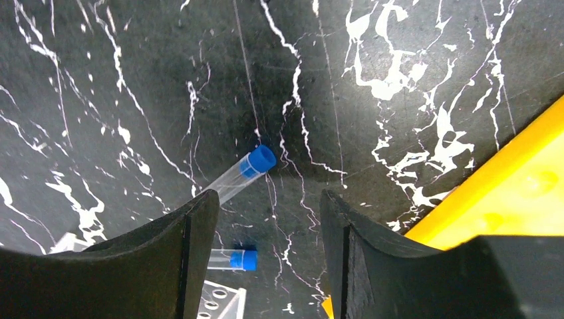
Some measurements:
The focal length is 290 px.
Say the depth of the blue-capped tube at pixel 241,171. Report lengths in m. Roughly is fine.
Approximately 0.15 m.
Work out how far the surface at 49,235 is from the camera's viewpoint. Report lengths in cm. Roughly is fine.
Approximately 20 cm.
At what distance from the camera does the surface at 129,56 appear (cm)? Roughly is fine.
Approximately 13 cm.
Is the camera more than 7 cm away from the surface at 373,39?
Yes.
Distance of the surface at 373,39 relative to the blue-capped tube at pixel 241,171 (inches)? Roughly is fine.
Approximately 3 in.
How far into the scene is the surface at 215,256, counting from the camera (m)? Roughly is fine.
Approximately 0.20 m.
